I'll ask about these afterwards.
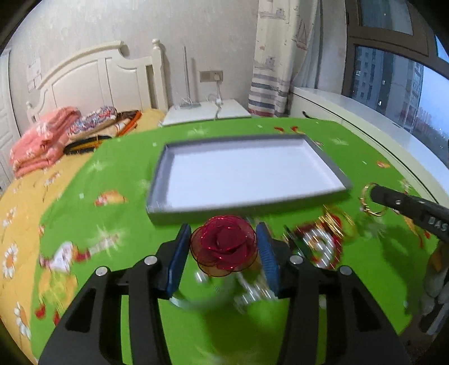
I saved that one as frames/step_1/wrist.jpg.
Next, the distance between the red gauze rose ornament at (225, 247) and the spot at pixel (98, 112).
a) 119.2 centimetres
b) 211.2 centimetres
a
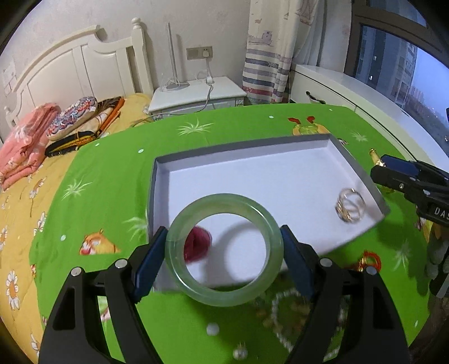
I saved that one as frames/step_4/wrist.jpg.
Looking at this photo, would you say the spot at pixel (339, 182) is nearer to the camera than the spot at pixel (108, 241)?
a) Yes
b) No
b
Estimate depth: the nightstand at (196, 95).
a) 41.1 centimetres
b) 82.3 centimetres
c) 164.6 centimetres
b
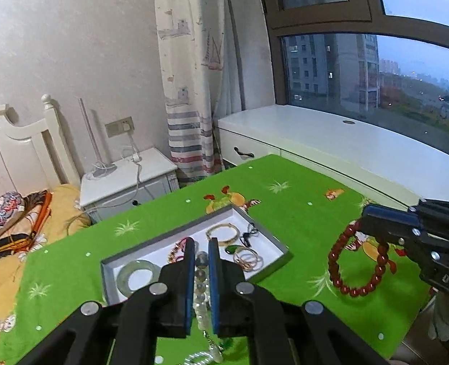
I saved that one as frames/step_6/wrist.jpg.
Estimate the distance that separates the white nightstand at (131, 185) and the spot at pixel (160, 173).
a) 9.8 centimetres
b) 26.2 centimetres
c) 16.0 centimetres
c
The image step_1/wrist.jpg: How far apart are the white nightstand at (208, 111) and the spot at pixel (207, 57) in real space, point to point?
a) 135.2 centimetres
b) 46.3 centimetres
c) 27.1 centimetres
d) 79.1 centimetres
b
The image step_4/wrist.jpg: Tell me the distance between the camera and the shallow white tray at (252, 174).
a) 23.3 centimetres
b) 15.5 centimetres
a
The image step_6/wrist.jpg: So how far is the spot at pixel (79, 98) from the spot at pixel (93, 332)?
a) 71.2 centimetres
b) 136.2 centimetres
b
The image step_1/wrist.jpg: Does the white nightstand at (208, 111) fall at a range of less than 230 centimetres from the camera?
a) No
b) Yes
b
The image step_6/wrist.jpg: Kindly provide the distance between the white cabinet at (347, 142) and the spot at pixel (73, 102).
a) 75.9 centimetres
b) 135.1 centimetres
b
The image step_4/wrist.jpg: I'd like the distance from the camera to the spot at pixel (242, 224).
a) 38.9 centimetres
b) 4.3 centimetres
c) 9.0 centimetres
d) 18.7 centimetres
d
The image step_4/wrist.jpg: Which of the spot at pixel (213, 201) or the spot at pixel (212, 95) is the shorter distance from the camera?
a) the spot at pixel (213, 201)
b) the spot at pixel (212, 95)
a
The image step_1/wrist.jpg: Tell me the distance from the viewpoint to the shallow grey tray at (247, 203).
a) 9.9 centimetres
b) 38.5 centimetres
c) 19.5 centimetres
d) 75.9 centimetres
c
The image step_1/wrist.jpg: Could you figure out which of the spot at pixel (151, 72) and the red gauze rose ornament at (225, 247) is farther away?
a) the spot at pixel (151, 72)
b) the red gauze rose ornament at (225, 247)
a
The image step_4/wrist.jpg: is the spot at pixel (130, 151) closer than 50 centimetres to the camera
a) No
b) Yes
b
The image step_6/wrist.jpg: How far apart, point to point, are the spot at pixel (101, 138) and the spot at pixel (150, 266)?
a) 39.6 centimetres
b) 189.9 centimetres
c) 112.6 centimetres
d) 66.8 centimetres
c
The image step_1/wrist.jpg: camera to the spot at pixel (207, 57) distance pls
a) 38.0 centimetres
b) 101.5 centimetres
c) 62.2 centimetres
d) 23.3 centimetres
b
